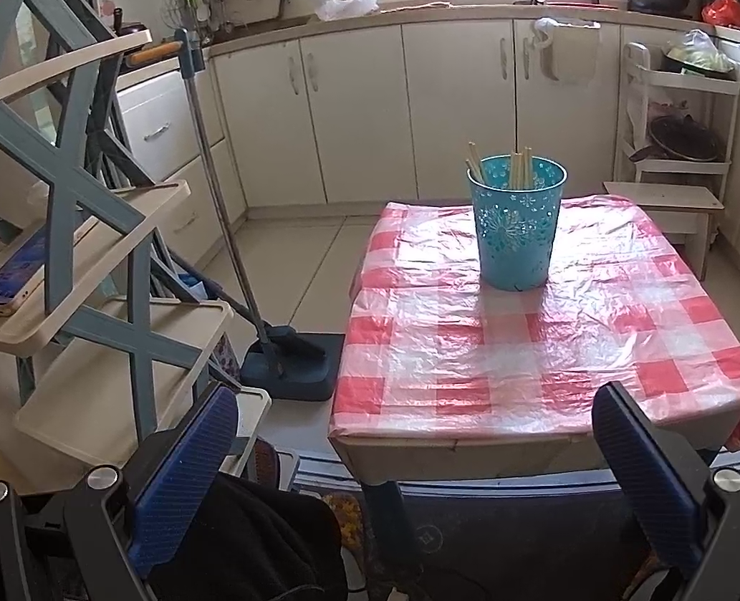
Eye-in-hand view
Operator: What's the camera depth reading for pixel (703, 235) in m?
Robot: about 1.07 m
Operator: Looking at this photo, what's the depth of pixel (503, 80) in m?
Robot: about 1.31 m
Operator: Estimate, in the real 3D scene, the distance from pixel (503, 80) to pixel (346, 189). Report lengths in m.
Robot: about 0.74 m
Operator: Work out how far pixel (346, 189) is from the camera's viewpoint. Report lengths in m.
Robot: about 1.71 m
